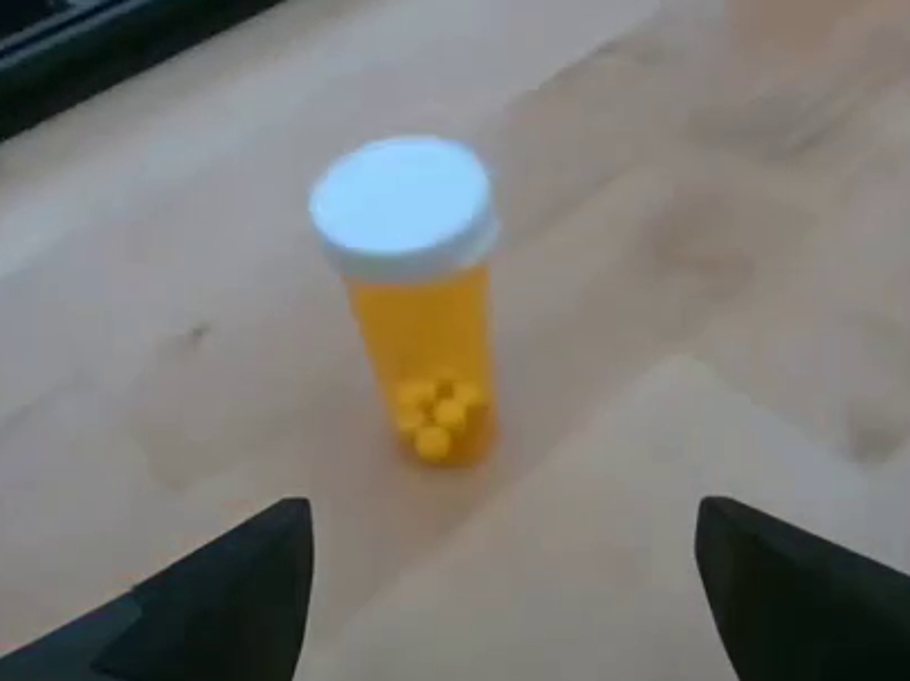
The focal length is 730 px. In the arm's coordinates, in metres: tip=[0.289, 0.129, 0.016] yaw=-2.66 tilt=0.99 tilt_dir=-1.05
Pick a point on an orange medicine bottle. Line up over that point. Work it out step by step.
Orange medicine bottle: at (403, 207)
Spot straight below the gripper: (509, 606)
Error right in the image ≈ -0.013 m
Error up in the image ≈ 0.035 m
Image right, in the arm's axes = (cos(yaw), sin(yaw)) = (cos(-2.66), sin(-2.66)) = (-0.886, -0.463)
Image up, in the arm's axes = (-sin(yaw), cos(yaw)) = (0.463, -0.886)
Move = error right × image right + error up × image up = -0.013 × (-0.886, -0.463) + 0.035 × (0.463, -0.886) = (0.028, -0.025) m
Target = tip + move = (0.289, 0.129) + (0.028, -0.025) = (0.317, 0.104) m
Length of the move = √(0.028² + (-0.025)²) = 0.038 m
Lined up to begin with (within 0.02 m)? 0.038 ≥ 0.02, so no
